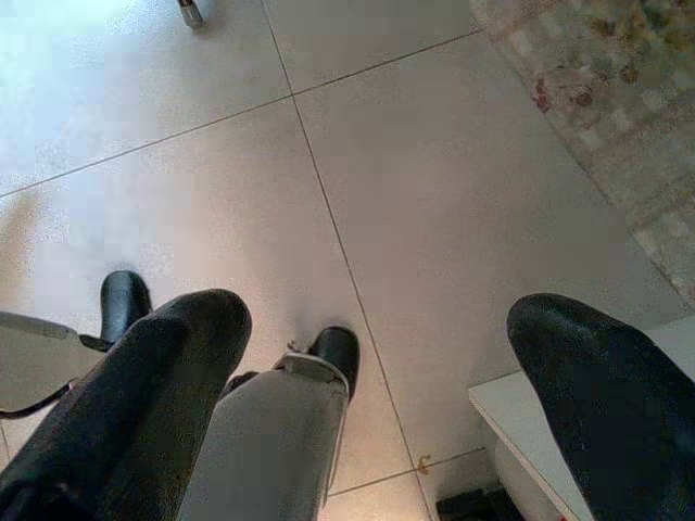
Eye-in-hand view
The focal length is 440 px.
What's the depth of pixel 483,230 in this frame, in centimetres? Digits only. 63.0
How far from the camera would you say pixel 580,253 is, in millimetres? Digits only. 633
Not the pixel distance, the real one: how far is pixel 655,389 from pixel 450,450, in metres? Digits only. 0.630
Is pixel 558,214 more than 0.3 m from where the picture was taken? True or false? True
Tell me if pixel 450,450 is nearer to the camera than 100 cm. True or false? True
